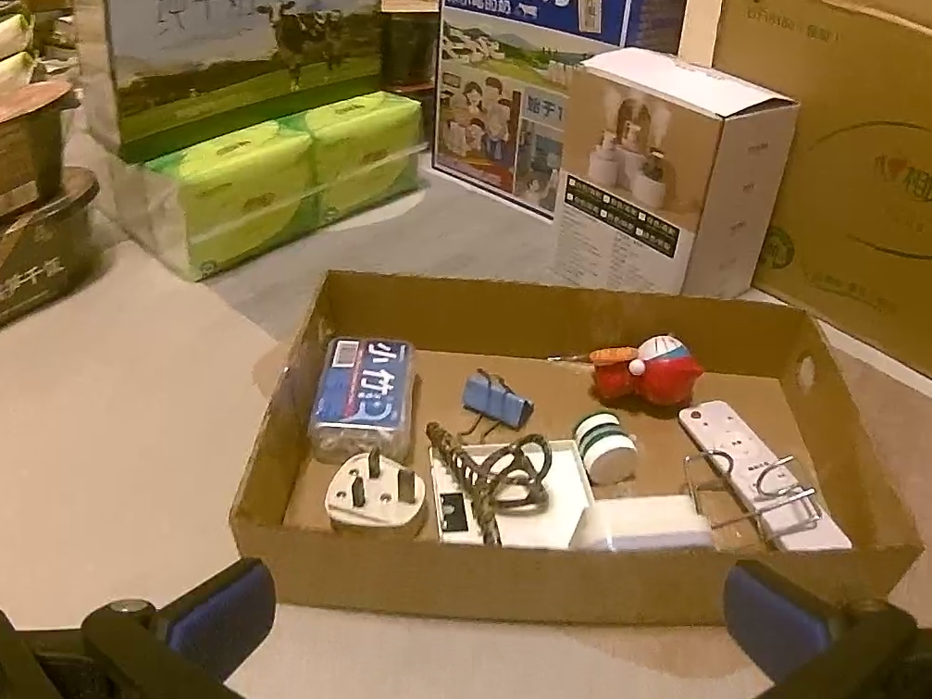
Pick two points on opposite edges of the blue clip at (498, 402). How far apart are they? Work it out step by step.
Physical span ≈ 4.4 cm
Opposite edges: (464, 384), (526, 417)
Span in the image = √((526 - 464)² + (417 - 384)²) = 70 px
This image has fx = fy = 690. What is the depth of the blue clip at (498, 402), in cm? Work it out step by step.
Distance from the camera = focal length × physical span / span in the image = 690 × 4.4 / 70 = 43.4 cm
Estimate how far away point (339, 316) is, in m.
0.46
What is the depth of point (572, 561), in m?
0.29
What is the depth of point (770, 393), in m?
0.48
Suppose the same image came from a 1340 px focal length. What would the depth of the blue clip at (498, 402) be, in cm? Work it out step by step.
Distance from the camera = focal length × physical span / span in the image = 1340 × 4.4 / 70 = 84.2 cm
